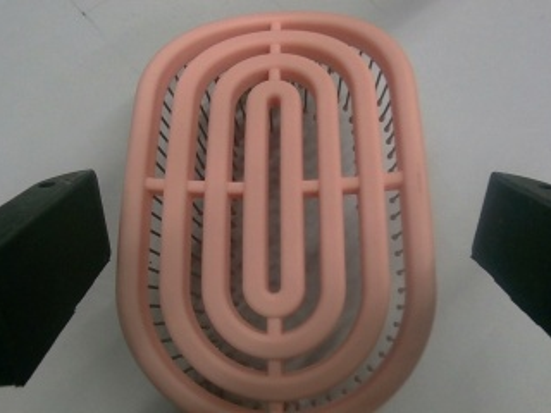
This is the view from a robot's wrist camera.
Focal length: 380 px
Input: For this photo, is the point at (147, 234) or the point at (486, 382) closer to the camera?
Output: The point at (147, 234)
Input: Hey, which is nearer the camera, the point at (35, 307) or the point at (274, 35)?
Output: The point at (35, 307)
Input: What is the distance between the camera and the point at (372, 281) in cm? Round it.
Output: Around 9 centimetres
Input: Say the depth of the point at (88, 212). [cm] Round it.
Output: Around 8 centimetres
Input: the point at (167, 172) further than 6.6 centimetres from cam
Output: Yes
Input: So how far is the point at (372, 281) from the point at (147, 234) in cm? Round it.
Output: Around 6 centimetres
